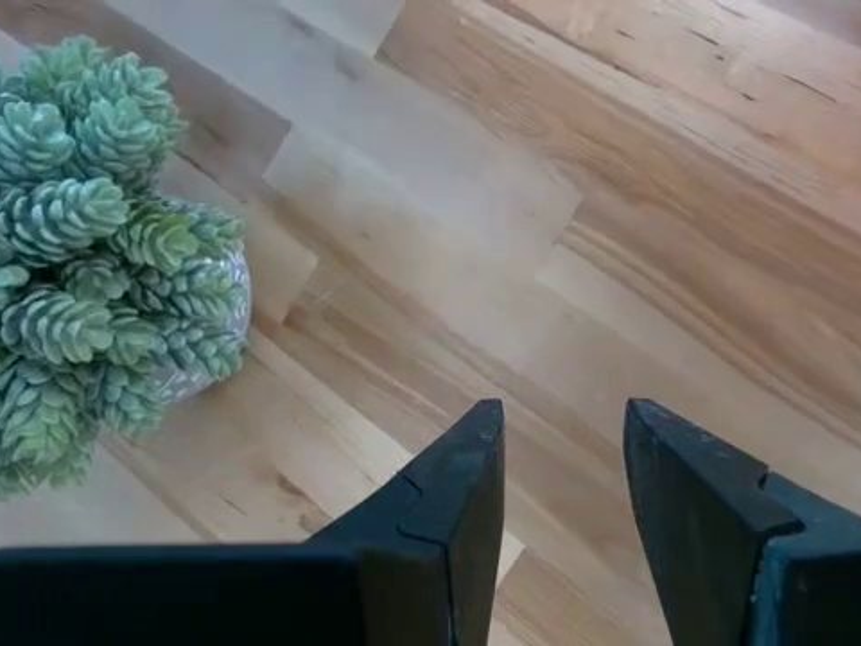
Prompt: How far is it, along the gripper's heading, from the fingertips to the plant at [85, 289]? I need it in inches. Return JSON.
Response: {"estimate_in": 2.6}

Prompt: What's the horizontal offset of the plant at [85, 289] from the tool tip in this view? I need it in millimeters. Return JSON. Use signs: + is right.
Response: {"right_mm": -137}

